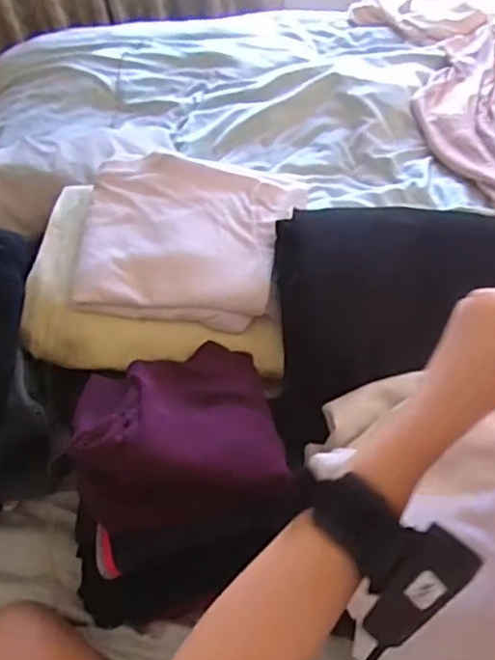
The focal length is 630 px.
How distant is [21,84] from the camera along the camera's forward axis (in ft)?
4.047

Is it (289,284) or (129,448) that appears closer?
(129,448)

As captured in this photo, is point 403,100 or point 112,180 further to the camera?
point 403,100

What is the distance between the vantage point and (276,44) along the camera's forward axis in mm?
1225

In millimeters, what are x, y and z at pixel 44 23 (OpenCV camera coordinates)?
(-611, -925, 1931)

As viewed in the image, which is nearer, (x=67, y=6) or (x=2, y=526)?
(x=2, y=526)

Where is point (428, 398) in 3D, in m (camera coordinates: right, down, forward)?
(0.103, 0.039, 0.354)

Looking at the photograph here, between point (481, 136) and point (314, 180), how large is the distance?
0.879ft

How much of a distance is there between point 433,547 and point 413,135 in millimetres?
815

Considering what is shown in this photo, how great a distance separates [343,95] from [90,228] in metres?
0.585

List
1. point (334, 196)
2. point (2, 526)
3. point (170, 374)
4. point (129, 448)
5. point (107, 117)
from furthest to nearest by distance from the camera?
point (107, 117) → point (334, 196) → point (2, 526) → point (170, 374) → point (129, 448)

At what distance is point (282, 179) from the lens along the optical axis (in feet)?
2.281

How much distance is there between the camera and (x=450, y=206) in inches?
35.45

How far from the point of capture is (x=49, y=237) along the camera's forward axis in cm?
64.5

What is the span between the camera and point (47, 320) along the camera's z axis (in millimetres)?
603

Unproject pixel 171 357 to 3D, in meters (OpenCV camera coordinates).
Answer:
(-0.072, 0.026, 0.601)

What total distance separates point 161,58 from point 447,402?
1045 millimetres

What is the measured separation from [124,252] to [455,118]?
2.139ft

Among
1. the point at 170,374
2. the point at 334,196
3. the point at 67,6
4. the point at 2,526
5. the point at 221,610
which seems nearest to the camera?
the point at 221,610

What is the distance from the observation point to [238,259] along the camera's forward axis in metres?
0.618

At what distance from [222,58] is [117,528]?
956mm

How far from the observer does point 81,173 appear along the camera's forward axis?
759mm

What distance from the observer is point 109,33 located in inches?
48.97
